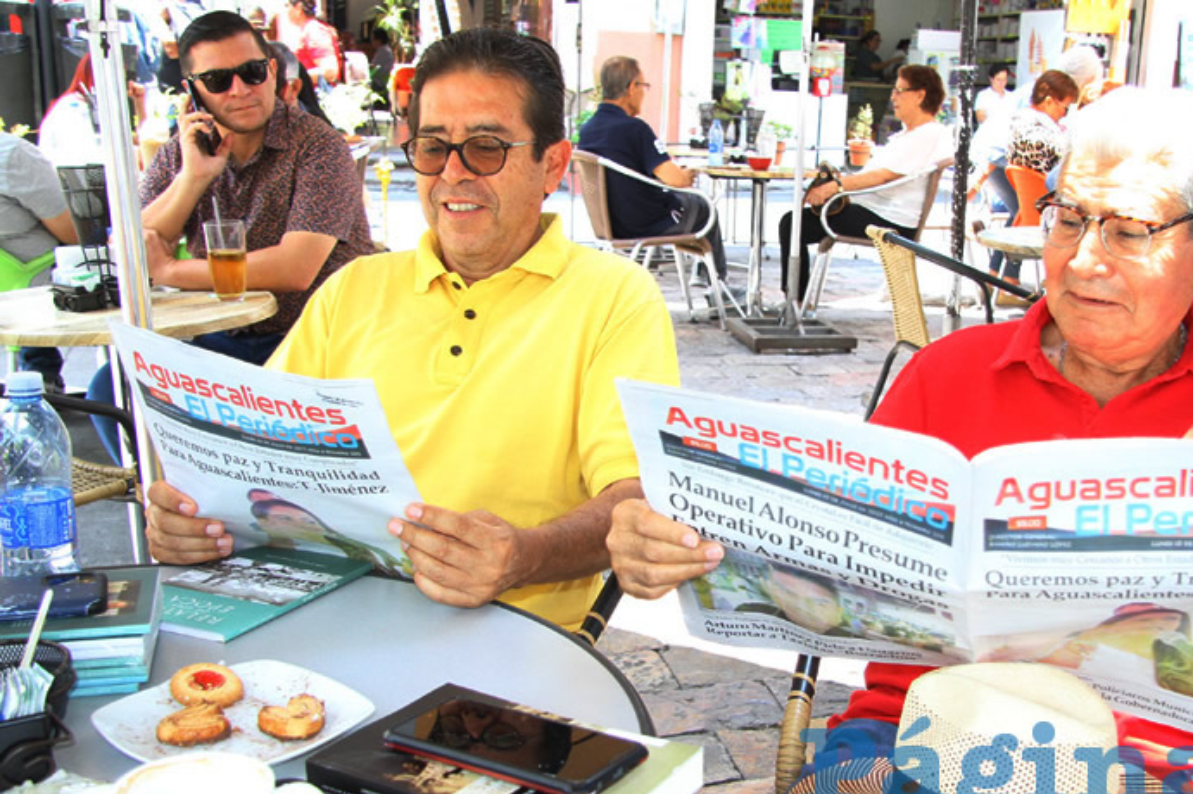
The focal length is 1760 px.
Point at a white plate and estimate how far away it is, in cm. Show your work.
Pixel: (240, 715)
Endpoints: (99, 729), (368, 701)
Size in pixels = sqrt((368 - 99)**2 + (729 - 701)**2) = 270 px
Physical size ~ 18.0 cm
Depth = focal length * physical size / size in pixels = 1760 * 18.0 / 270 = 117.3 cm
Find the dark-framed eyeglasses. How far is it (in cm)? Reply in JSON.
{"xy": [1110, 226], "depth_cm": 146.1}
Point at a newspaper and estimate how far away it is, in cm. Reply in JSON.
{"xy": [1017, 551], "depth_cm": 118.6}
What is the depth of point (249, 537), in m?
1.480
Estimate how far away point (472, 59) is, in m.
1.663
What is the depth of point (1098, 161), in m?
1.466
